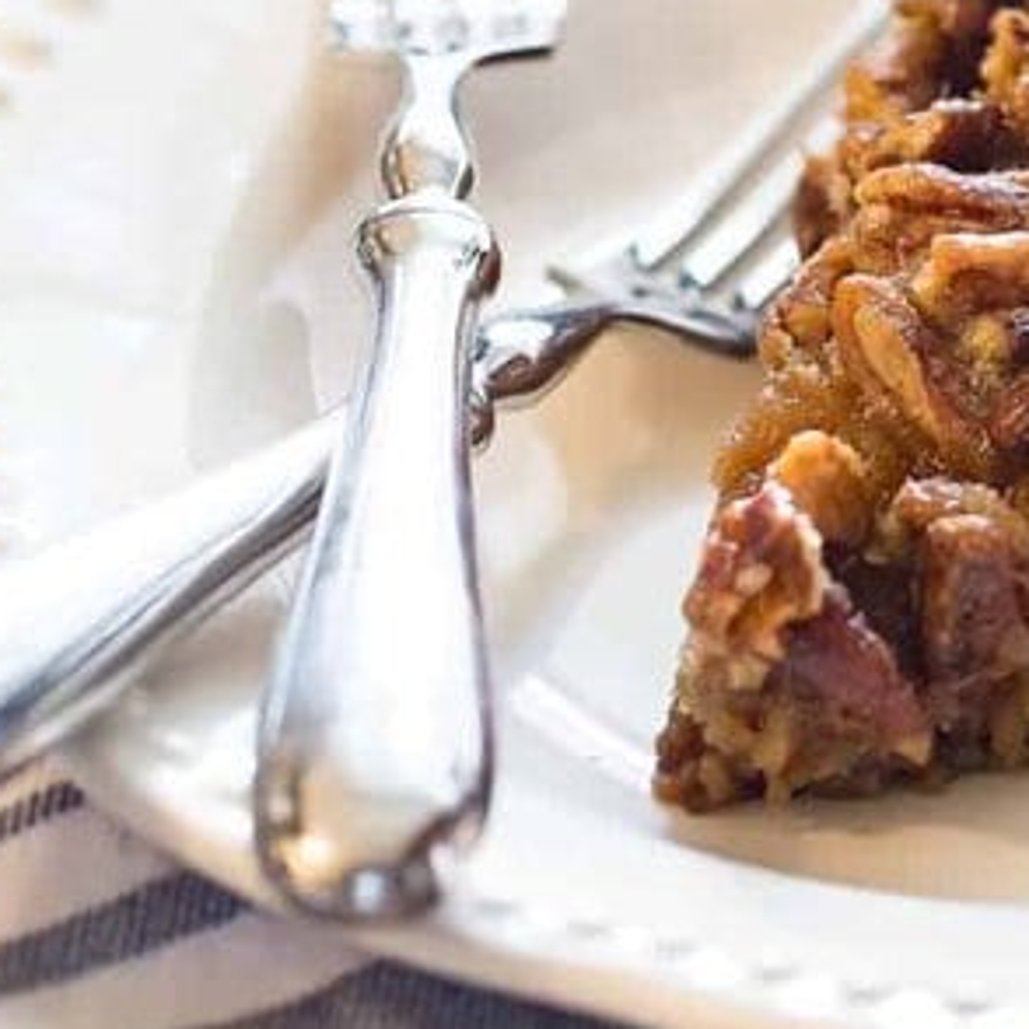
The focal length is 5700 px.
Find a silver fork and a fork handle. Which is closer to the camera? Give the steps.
Silver fork: pixel (432, 285), depth: about 51.9 cm
Fork handle: pixel (390, 600), depth: about 47.0 cm
Compare the depths: 47.0 < 51.9
Answer: fork handle
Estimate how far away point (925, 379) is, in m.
0.499
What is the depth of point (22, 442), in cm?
52.2
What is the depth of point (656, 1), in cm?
61.5
